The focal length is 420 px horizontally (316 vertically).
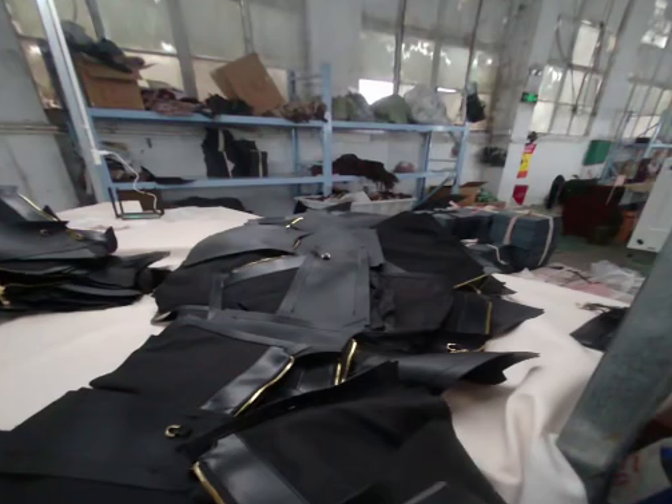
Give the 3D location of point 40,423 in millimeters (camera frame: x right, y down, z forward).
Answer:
(-351, 265, 454)

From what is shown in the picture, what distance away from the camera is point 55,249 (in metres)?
1.006

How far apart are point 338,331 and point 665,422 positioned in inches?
34.25

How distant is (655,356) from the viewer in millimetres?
304

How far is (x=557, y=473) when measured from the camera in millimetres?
336

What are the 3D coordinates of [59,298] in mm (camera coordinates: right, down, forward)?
(-579, 133, 887)

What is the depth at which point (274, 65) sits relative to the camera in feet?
14.606

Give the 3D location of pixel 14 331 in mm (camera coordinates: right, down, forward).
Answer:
(-600, 198, 772)

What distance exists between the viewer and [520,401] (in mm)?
434

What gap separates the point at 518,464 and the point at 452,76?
5954 mm

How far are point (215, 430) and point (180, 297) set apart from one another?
1.445 feet

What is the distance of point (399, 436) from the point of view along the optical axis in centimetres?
33.8

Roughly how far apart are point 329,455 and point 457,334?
382mm

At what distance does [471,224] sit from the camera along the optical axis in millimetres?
2214

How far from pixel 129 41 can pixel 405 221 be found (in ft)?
12.286

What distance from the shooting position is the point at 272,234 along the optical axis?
2.919 feet

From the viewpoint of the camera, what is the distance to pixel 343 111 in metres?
4.083
